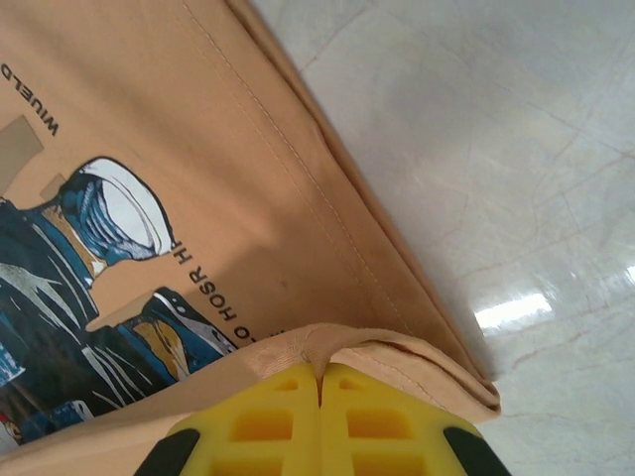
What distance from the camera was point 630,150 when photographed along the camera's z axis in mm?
106

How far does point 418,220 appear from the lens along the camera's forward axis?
13.2cm

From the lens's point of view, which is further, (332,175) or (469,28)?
(332,175)

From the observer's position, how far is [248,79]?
0.13 metres

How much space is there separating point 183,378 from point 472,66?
0.599 ft

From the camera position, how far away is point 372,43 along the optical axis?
115 mm

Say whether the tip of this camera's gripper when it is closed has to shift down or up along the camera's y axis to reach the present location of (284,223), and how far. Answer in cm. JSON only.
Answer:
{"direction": "up", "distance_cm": 4.1}

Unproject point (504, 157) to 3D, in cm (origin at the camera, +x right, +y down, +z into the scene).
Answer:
(5.7, -2.5, 11.6)

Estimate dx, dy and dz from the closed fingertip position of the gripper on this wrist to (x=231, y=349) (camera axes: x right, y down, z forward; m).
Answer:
(-0.038, 0.015, 0.084)

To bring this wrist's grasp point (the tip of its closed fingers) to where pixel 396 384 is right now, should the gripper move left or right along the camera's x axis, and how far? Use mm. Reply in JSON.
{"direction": "right", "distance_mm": 30}

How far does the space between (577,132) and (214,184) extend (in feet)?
0.39

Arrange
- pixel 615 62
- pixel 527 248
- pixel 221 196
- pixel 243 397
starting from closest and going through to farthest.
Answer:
pixel 243 397, pixel 615 62, pixel 527 248, pixel 221 196

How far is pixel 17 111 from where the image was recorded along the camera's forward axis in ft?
0.55

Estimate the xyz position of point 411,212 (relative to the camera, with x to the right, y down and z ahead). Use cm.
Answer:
(3.3, -0.9, 13.1)

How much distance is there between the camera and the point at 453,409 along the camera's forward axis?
0.482 ft

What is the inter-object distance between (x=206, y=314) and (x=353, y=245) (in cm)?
7.8

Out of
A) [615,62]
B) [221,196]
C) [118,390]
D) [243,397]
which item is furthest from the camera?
[118,390]

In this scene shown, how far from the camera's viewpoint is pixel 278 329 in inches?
6.46

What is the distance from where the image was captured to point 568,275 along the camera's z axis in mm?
124

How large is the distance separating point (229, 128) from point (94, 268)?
4.11 inches

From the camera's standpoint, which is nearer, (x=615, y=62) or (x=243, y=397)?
(x=243, y=397)

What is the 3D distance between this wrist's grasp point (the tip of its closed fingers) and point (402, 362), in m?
0.06

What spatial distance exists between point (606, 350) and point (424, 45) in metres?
0.12

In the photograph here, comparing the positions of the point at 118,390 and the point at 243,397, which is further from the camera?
the point at 118,390

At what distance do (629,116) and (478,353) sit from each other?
8.9 cm

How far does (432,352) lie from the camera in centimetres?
13.4

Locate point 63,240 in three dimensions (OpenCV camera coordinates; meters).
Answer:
(-0.120, 0.001, 0.187)
